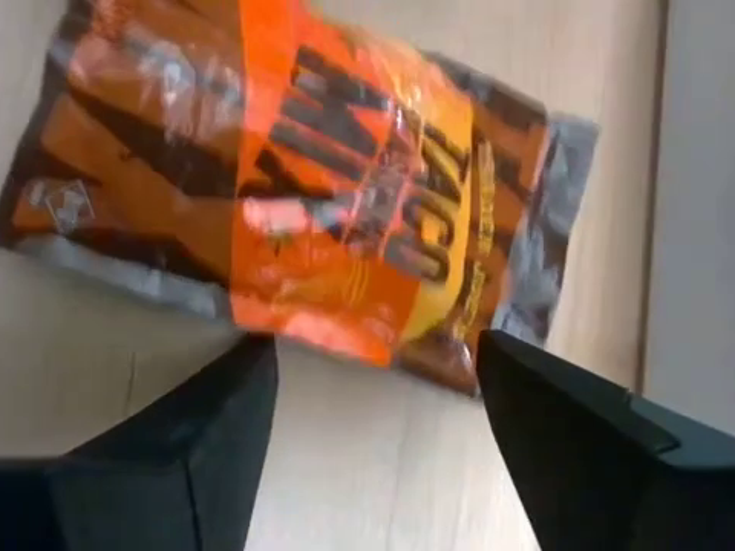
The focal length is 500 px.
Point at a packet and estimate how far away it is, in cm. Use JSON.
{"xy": [277, 170], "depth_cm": 8.6}
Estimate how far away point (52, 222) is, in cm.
8.1
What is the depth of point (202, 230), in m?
0.084
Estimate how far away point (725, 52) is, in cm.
12.5
